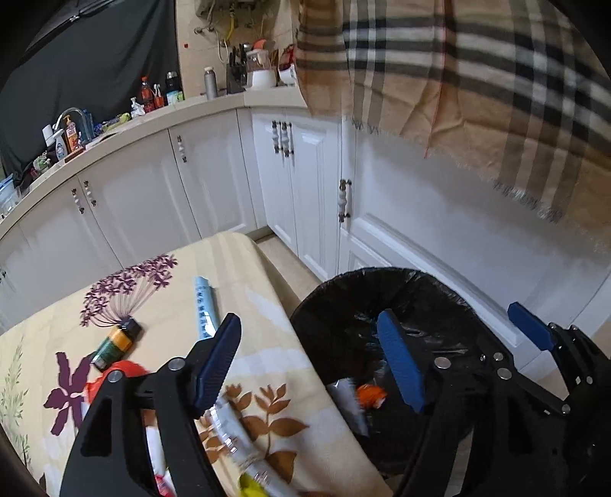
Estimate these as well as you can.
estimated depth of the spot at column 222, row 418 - 4.6 in
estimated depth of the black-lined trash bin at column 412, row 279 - 12.9 in
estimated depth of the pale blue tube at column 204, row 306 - 7.6 in
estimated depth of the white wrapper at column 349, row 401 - 11.0 in
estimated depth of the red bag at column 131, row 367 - 4.9 in
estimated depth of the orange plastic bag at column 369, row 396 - 11.5 in
